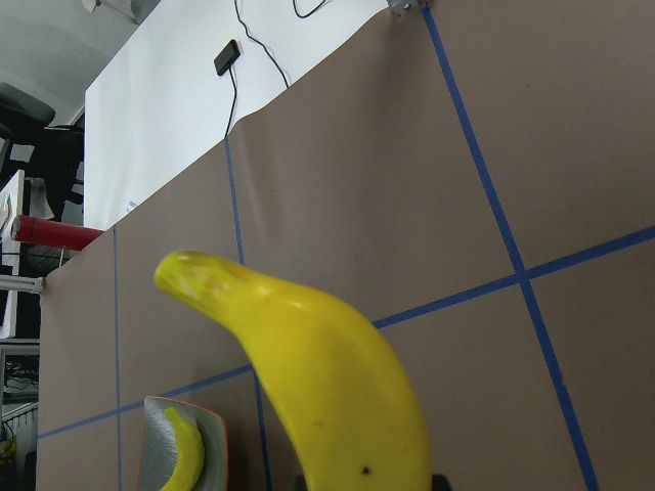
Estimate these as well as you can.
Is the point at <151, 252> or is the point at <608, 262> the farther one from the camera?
point at <151, 252>
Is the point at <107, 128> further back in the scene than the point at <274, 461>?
yes
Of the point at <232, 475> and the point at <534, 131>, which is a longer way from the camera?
point at <232, 475>
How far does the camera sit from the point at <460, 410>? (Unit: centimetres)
48.4
